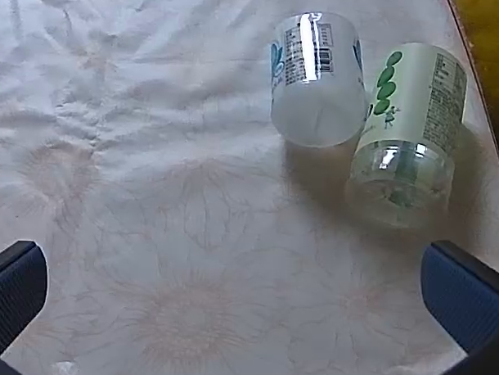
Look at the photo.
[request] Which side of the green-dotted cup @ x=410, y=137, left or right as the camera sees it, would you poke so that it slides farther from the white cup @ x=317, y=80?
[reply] left
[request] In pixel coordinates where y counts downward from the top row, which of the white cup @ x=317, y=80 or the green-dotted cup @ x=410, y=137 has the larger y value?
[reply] the green-dotted cup
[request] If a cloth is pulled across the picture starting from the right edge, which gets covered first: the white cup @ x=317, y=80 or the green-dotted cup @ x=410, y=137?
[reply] the green-dotted cup
